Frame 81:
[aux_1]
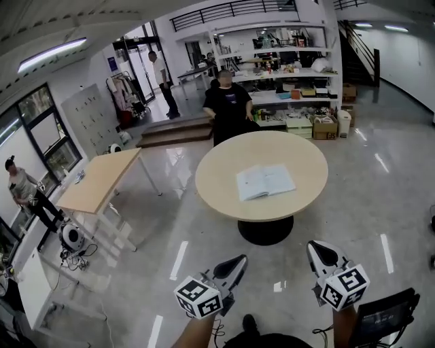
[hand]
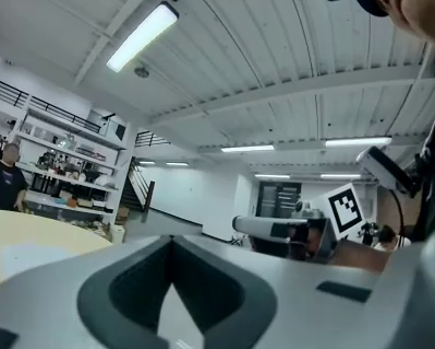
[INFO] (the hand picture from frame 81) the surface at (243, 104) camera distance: 240 cm.
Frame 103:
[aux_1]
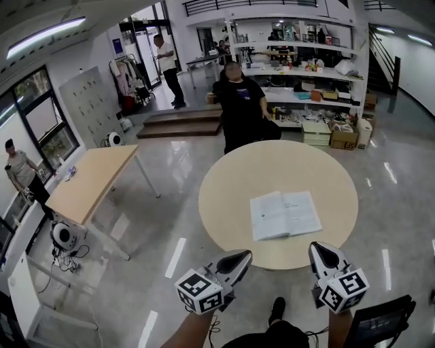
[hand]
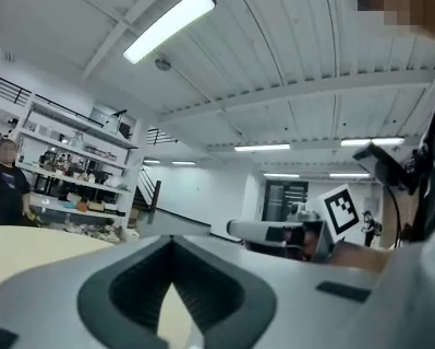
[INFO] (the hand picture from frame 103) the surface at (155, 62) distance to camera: 147 cm.
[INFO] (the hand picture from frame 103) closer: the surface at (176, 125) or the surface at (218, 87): The surface at (218, 87).
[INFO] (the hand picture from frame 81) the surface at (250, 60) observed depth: 178 cm.
